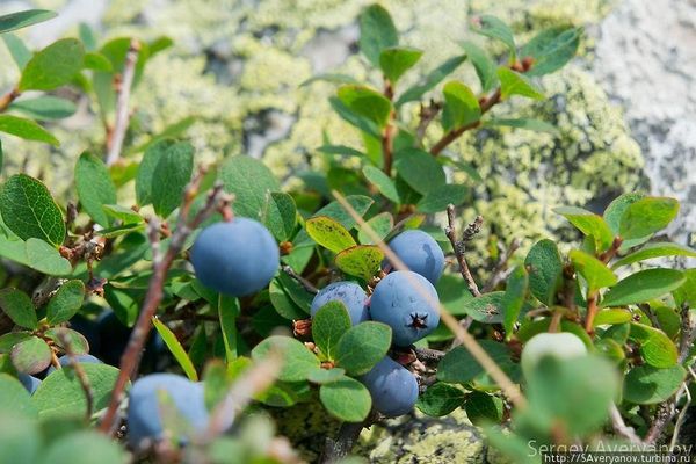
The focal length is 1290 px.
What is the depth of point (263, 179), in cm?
17.4
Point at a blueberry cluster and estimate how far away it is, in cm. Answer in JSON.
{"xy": [397, 312], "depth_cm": 15.9}
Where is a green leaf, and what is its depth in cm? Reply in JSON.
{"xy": [572, 393], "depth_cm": 11.7}
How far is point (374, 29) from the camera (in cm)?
20.8
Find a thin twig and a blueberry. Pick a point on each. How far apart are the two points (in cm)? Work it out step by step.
Thin twig: pixel (158, 288), depth ≈ 13.5 cm
Blueberry: pixel (236, 256), depth ≈ 14.4 cm
Gap across the image ≈ 0.8 cm
Depth gap = 14.4 - 13.5 = 0.9 cm
Distance = sqrt(gap across the image^2 + depth gap^2) = sqrt(0.8^2 + 0.9^2) = 1.2 cm
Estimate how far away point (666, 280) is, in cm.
15.6
